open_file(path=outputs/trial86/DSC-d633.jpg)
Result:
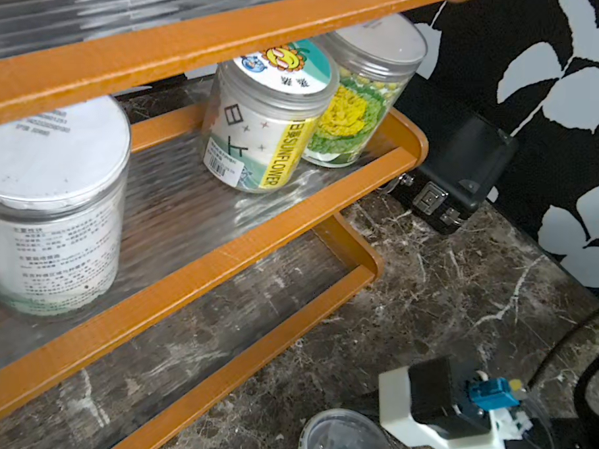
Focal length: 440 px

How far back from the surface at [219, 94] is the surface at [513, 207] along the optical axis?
~19.8 inches

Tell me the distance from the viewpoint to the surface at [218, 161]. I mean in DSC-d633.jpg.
~13.1 inches

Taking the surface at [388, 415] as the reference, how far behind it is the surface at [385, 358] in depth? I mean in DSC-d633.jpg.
~9.8 inches

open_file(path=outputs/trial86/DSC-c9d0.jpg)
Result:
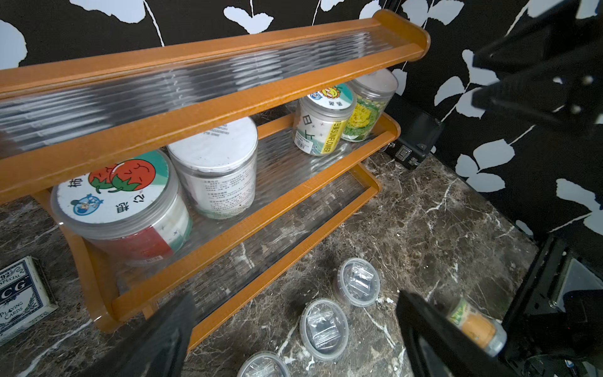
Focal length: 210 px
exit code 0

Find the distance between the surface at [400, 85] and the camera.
~29.5 inches

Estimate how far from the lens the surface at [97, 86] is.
~6.3 inches

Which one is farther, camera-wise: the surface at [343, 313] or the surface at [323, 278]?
The surface at [323, 278]

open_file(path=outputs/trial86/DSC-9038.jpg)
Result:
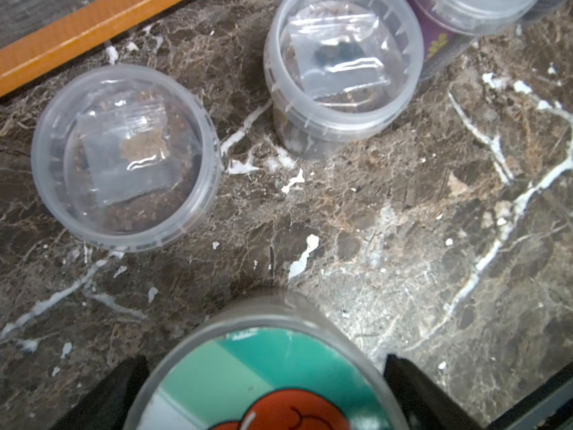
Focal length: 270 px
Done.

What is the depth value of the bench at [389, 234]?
~7.0 inches

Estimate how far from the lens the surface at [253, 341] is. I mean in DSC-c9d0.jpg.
~12.8 inches

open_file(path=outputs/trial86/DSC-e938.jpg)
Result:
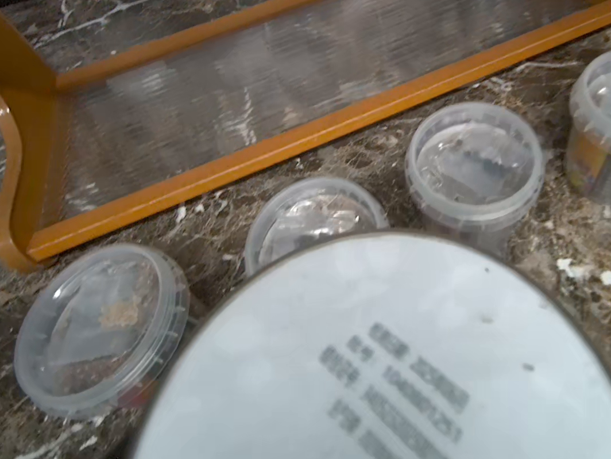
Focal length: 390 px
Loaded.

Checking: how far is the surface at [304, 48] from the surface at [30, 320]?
~10.7 inches

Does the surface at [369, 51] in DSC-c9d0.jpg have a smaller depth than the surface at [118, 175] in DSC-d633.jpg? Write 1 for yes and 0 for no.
0

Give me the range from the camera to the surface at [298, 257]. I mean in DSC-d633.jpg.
~21.2 inches

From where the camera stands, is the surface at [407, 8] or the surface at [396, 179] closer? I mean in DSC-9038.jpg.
The surface at [407, 8]

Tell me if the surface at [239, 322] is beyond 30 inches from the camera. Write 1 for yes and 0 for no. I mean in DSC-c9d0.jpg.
0

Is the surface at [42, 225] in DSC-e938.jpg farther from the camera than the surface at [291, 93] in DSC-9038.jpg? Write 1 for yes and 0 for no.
1

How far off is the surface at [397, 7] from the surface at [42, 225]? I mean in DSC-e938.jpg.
~13.1 inches

